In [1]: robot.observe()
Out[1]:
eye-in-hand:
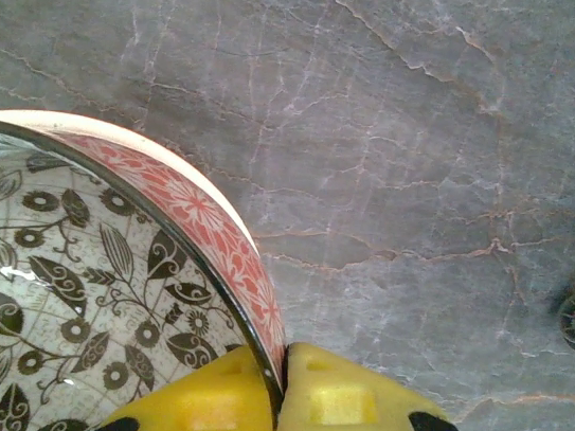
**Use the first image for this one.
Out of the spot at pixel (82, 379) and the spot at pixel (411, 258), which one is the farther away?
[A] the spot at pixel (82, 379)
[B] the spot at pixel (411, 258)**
[B] the spot at pixel (411, 258)

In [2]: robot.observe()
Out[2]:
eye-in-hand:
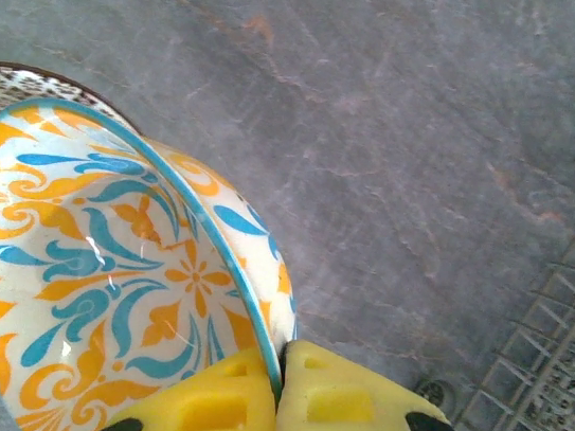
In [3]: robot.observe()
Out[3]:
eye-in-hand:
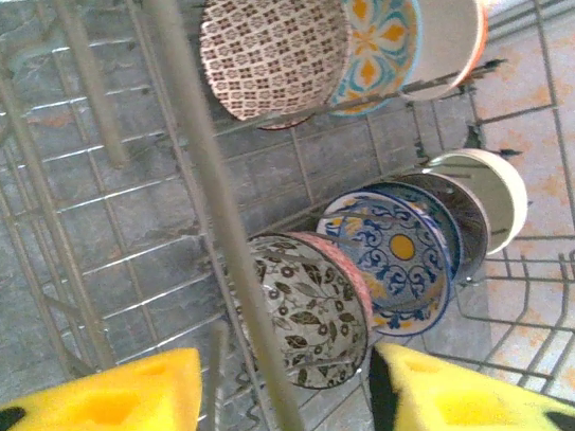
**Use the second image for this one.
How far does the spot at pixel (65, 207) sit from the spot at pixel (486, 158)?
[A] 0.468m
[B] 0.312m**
[B] 0.312m

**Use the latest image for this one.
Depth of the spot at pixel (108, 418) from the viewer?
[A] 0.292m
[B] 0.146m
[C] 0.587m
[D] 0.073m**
[D] 0.073m

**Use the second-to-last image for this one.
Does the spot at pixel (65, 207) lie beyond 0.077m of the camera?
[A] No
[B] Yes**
[B] Yes

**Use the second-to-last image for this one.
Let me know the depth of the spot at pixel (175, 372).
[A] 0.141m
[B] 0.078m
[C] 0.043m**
[A] 0.141m

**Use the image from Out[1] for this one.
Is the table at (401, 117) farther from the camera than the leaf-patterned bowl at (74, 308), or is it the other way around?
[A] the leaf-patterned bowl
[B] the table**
[B] the table

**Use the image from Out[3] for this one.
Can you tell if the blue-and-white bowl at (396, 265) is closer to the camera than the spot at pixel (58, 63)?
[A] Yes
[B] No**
[B] No

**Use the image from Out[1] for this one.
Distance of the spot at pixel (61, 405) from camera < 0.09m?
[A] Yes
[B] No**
[B] No

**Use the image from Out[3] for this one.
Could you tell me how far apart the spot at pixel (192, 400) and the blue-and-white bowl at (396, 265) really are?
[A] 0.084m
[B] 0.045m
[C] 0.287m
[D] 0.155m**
[C] 0.287m

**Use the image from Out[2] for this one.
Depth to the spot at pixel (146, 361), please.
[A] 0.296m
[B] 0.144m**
[B] 0.144m

